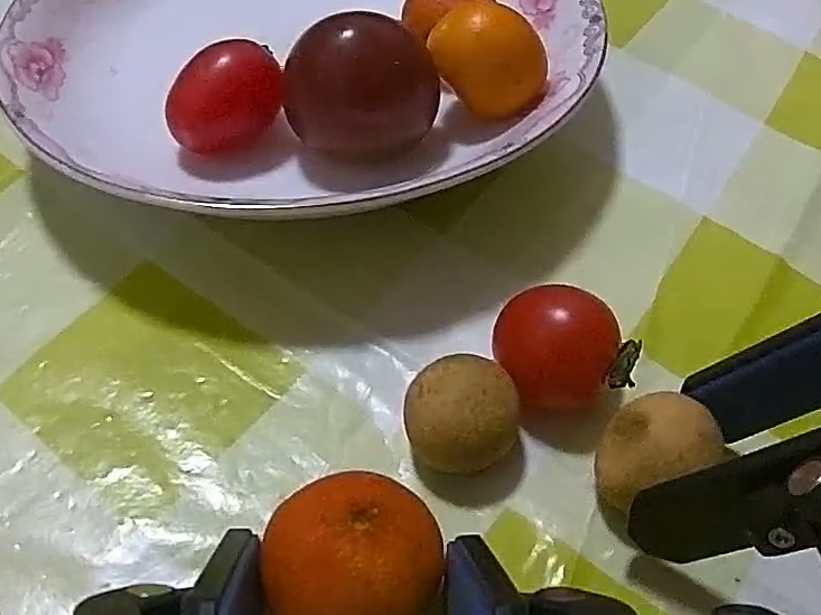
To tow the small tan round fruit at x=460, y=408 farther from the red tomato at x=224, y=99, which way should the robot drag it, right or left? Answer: Right.
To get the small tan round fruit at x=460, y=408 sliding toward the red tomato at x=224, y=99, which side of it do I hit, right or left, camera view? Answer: Right.
